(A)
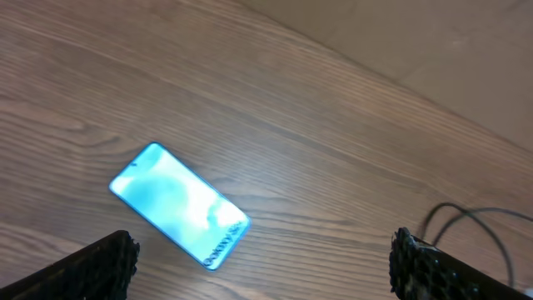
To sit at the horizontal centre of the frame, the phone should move right.
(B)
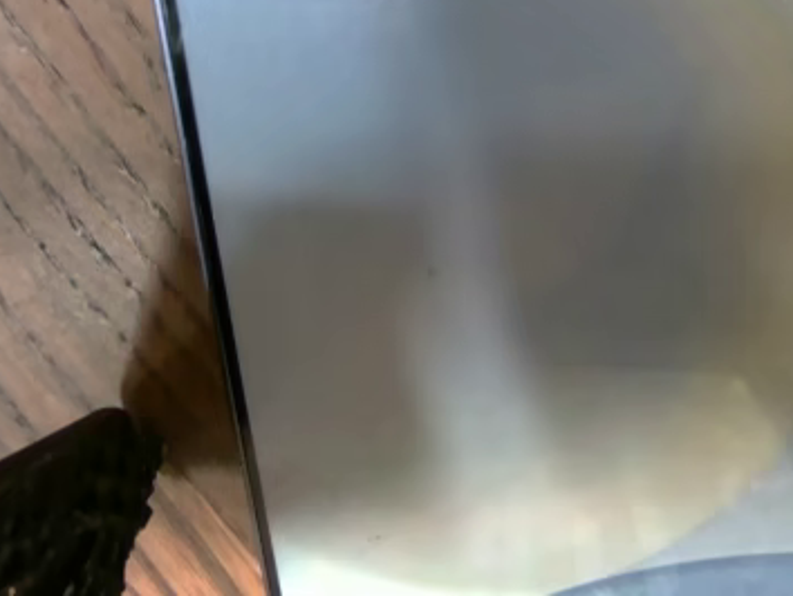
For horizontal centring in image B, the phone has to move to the left.
